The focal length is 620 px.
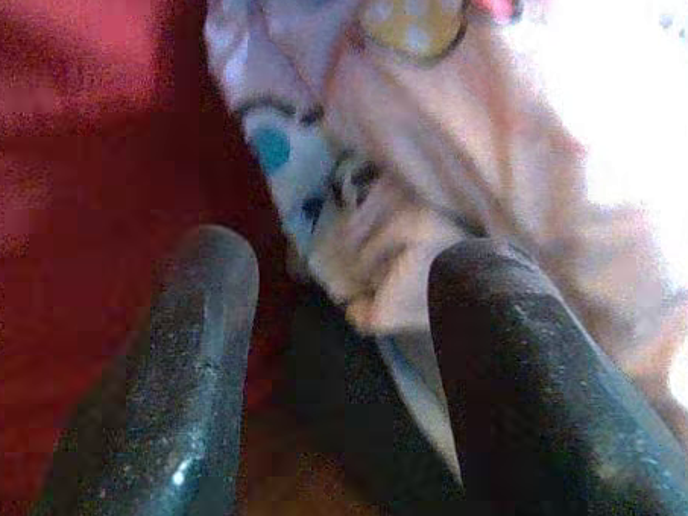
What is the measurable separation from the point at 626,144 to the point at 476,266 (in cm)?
20.8

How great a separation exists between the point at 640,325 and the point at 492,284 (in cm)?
21.1

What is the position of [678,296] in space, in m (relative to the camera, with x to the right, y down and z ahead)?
(0.139, 0.016, 0.268)

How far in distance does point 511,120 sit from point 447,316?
7.65 inches

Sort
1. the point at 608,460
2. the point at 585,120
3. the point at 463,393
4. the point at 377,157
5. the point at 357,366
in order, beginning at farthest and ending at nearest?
the point at 357,366
the point at 377,157
the point at 585,120
the point at 463,393
the point at 608,460

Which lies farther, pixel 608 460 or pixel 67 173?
pixel 67 173

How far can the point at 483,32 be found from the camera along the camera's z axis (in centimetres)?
27.6

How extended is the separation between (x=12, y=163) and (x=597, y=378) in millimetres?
317

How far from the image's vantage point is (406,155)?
29.7cm

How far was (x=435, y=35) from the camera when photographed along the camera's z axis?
287 millimetres

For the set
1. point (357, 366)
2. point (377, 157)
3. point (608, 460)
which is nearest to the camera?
point (608, 460)

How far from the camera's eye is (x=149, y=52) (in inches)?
12.78

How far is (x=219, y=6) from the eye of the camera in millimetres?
331

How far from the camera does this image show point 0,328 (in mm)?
379

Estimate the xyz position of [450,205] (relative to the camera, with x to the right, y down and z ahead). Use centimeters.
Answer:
(5.0, -2.6, 30.2)

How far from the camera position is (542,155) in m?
0.267

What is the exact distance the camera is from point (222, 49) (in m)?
0.331

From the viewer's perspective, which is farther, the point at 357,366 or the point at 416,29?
the point at 357,366

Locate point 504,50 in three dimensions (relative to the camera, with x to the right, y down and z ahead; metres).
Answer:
(0.070, -0.091, 0.271)

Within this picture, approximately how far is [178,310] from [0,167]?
28.3cm

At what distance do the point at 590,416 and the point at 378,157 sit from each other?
0.256 meters

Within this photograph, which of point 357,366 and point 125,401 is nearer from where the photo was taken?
point 125,401

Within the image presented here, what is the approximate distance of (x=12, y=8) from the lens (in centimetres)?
24.0
